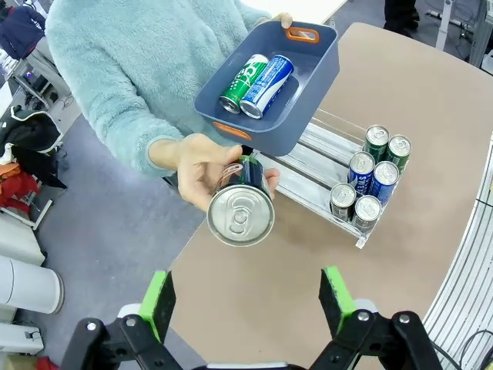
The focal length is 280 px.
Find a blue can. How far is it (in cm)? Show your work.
Location: (256, 103)
Endpoints: (257, 79), (277, 94)
Size in pixels = √((277 - 257)² + (94 - 79)²) = 25 px
Real size ≈ 4.7 cm
Distance from the camera = focal length × real size / size in pixels = 280 × 4.7 / 25 = 52.6 cm
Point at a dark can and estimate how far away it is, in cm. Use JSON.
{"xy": [343, 193], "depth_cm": 52.4}
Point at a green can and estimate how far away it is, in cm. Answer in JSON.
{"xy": [229, 98], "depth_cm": 51.3}
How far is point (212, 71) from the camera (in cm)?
58.6
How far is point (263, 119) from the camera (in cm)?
51.4
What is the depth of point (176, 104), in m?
0.588
